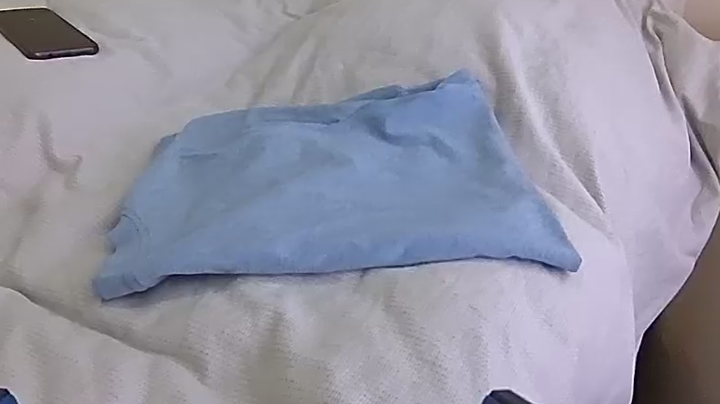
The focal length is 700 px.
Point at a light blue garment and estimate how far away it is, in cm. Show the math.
Location: (397, 176)
Edge pixels: (129, 194), (522, 170)
Size in the image = √((522 - 129)² + (194 - 170)²) = 394 px
True size ≈ 27.7 cm
Distance from the camera = focal length × true size / size in the image = 700 × 27.7 / 394 = 49.2 cm
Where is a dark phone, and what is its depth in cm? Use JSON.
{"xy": [38, 33], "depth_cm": 66.7}
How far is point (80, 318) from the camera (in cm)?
39.7
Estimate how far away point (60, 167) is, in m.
0.541
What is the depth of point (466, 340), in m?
0.334
